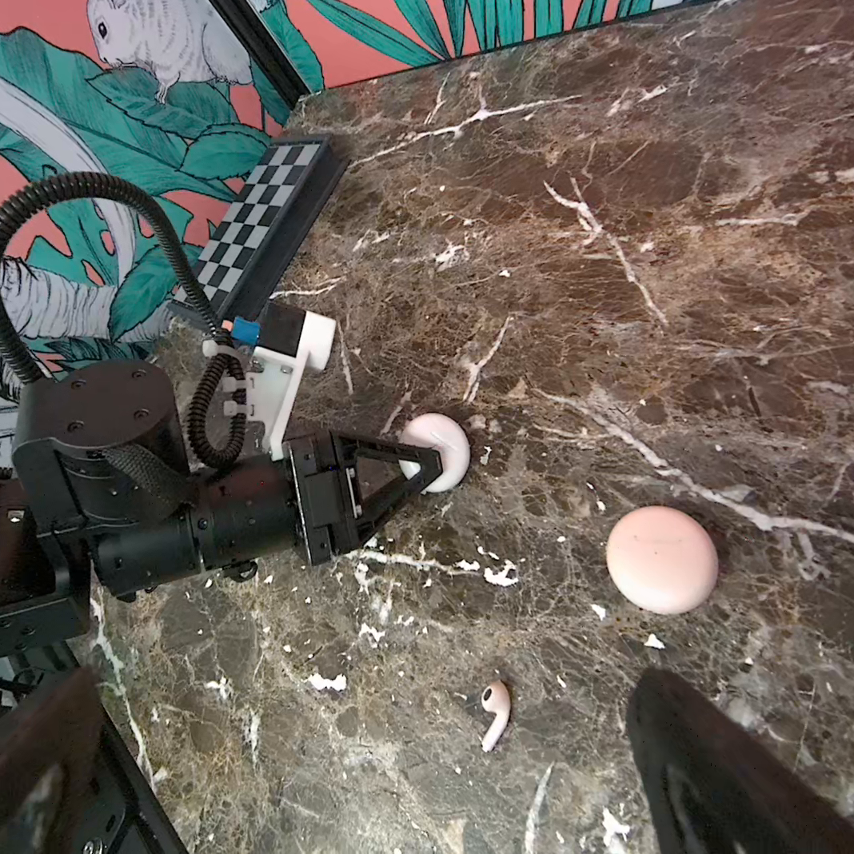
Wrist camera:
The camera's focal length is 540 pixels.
If the robot clears objects from right to left in the image, which does it pick first, the pink round puck or the tiny whitish plastic earbud near (496, 696)?
Answer:
the pink round puck
After a quarter turn clockwise of the image, which of the tiny whitish plastic earbud near (496, 696) or the pink round puck lies closer to the right edge?
Answer:
the pink round puck
Would a hand coming straight in from the right edge of the frame pass the pink round puck's horizontal position before reaching the tiny whitish plastic earbud near (496, 696)'s?
Answer:
yes
